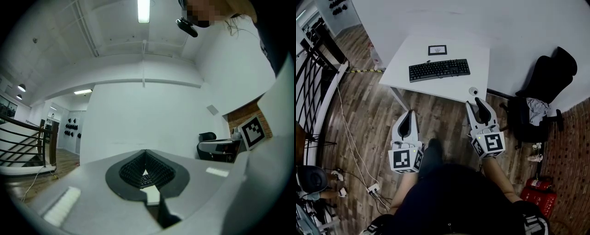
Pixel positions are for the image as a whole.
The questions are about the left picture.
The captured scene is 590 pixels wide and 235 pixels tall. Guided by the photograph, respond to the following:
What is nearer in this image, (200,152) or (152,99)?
(200,152)

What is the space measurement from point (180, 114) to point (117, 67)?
5.207ft

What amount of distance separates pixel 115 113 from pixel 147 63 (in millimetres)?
1304

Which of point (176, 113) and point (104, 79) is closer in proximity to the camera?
point (176, 113)

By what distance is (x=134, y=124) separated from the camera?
968mm

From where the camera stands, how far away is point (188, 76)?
129.4 cm

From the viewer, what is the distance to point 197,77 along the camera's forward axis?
1.319m

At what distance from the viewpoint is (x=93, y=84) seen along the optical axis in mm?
1168

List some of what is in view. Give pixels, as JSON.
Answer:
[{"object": "keyboard", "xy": [146, 181]}]

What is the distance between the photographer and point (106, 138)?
886 millimetres

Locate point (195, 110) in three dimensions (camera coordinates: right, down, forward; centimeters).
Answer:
(88.3, -10.2, 108.4)

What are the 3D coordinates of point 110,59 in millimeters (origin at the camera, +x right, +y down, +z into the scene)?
(-944, -1490, 1392)

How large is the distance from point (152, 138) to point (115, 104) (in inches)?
30.70

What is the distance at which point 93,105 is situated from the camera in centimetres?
103.4

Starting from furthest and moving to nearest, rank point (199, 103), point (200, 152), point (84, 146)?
point (199, 103), point (84, 146), point (200, 152)

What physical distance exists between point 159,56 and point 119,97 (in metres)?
1.550

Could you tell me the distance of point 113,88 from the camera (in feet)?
3.799

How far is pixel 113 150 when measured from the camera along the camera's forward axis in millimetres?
842
